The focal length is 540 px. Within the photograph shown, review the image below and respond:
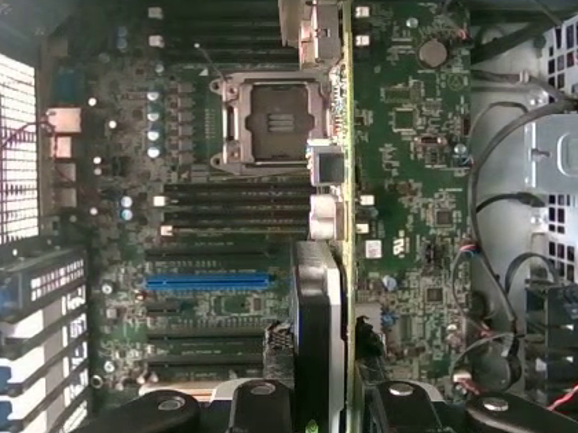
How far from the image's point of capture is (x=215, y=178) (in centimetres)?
40.0

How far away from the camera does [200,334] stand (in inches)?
16.08

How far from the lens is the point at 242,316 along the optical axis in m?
0.409

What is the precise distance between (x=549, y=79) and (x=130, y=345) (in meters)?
0.376

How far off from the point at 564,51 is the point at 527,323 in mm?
196

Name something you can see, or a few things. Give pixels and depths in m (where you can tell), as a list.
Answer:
- green motherboard (409, 124): 0.401 m
- CPU socket (270, 118): 0.395 m
- gpu (333, 194)

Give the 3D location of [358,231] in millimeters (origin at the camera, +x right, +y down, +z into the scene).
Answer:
(49, 10, 384)

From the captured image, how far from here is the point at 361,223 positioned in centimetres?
39.0

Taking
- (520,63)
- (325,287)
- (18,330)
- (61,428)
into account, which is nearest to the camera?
(325,287)

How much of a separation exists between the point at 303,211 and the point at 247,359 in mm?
118

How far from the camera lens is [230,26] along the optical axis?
0.391 meters

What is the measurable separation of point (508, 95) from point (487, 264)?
0.437 feet

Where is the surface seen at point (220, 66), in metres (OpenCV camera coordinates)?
(-0.050, -0.110, 0.394)

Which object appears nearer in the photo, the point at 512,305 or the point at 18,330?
the point at 18,330

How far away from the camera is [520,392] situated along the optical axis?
0.401 metres

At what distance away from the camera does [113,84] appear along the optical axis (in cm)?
39.4

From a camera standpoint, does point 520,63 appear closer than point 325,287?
No

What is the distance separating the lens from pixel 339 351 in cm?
13.6
